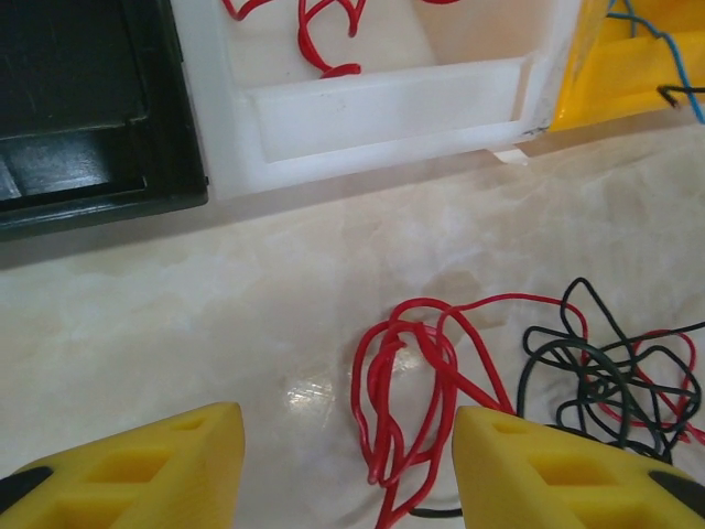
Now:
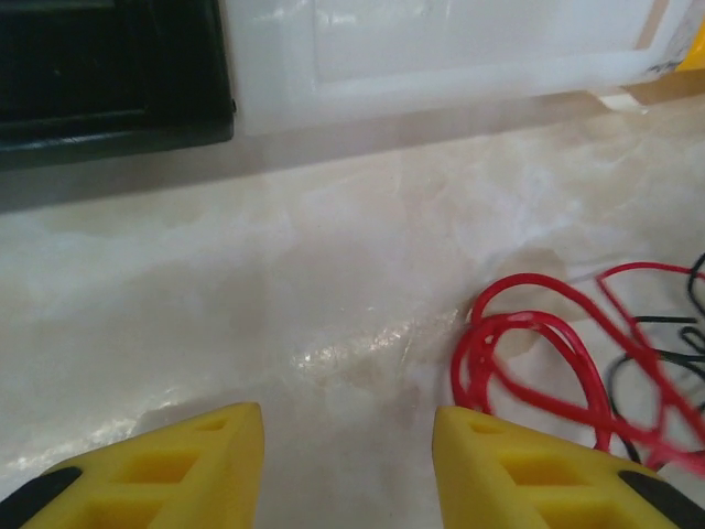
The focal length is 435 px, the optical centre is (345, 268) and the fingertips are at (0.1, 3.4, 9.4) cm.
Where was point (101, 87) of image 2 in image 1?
[115, 175]
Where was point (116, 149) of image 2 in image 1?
[124, 215]
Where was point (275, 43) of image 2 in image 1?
[233, 141]
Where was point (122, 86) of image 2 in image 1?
[129, 173]
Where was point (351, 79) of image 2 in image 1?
[292, 158]
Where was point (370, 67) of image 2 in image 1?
[305, 150]
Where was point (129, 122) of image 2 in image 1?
[134, 196]
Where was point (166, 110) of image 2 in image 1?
[159, 188]
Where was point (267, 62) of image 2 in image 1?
[228, 152]
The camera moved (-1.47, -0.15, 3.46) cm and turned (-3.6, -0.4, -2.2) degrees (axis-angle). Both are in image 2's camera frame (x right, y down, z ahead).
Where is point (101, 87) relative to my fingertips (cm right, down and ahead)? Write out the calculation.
Match in image 1: (115, 175)
Lens distortion: small
Corrected for the turn = (115, 175) rotated by (3.6, 0.4, 2.2) degrees = (119, 138)
Disparity in y = 138 - 87 = 51 px
Pixels from centre = 138 - 268 = -130 px
Depth = (focal length * move down - pixels from centre * move ahead) / disparity = (435 * (-0.15) - (-130) * 3.46) / 51 = (-65.25 - (-449.8)) / 51 = 384.55 / 51 = 7.5 cm
Right of the camera = (x - centre x) * depth / focal length = (101 - 345) * 7.5 / 435 = -4.2 cm
Down from the camera = (y - centre y) * depth / focal length = (87 - 268) * 7.5 / 435 = -3.1 cm
From the fingertips = (right, down, depth) - fingertips = (-4.2, -3.1, 7.5) - (0.1, 3.4, 9.4) = (-4.3, -6.5, -1.9) cm
Would closing now pinch that exact spot? no
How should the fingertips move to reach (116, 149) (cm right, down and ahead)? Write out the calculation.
Match in image 1: (124, 215)
Lens distortion: small
Corrected for the turn = (124, 215) rotated by (3.6, 0.4, 2.2) degrees = (128, 179)
Disparity in y = 179 - 149 = 30 px
Pixels from centre = 179 - 268 = -89 px
Depth = (focal length * move down - pixels from centre * move ahead) / disparity = (435 * (-0.15) - (-89) * 3.46) / 30 = (-65.25 - (-307.94)) / 30 = 242.69 / 30 = 8.1 cm
Right of the camera = (x - centre x) * depth / focal length = (116 - 345) * 8.1 / 435 = -4.3 cm
Down from the camera = (y - centre y) * depth / focal length = (149 - 268) * 8.1 / 435 = -2.2 cm
From the fingertips = (right, down, depth) - fingertips = (-4.3, -2.2, 8.1) - (0.1, 3.4, 9.4) = (-4.4, -5.6, -1.3) cm
Would closing now pinch that exact spot? no
